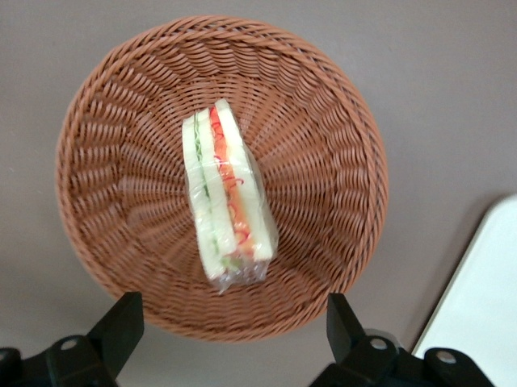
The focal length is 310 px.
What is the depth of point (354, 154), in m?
0.273
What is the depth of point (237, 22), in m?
0.238
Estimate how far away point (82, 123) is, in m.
0.268
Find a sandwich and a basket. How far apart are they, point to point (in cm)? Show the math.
Sandwich: at (227, 202), depth ≈ 22.6 cm
Basket: at (106, 267), depth ≈ 30.4 cm
Gap in the image plane ≈ 14.2 cm
Depth gap = 30.4 − 22.6 = 7.8 cm
Distance = √(gap in the image plane² + depth gap²) = √(14.2² + 7.8²) = 16.2 cm
